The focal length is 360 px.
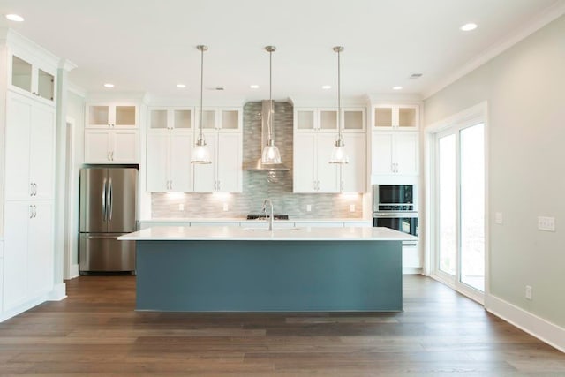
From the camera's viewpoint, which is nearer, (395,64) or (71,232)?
(395,64)

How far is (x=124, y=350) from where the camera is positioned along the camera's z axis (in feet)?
9.61

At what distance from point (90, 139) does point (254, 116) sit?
266cm

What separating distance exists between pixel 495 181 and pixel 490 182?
0.31 feet

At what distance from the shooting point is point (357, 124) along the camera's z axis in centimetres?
609

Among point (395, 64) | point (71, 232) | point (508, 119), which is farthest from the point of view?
point (71, 232)

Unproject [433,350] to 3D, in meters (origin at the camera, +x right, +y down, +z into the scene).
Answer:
(1.23, 1.31, 2.96)

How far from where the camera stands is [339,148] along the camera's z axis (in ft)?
13.1

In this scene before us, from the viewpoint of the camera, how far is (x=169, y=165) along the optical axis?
6016 millimetres

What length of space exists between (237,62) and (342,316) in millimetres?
3123

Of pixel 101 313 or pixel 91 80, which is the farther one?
pixel 91 80

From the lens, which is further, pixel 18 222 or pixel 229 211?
pixel 229 211

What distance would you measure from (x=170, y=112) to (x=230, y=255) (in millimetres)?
3274

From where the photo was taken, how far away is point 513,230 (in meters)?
3.62

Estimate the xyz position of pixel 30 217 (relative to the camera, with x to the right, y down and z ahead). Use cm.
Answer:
(-270, 31, 391)

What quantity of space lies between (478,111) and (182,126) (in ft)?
14.5

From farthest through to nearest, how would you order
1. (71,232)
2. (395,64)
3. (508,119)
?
(71,232) > (395,64) > (508,119)

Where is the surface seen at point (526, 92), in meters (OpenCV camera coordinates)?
(2.29, -0.90, 3.43)

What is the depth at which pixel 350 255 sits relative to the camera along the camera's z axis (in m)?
3.85

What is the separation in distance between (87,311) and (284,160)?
12.1 ft

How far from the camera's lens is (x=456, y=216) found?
4.85 m

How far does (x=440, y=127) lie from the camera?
17.2ft

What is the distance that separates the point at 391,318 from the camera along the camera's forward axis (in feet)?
12.2
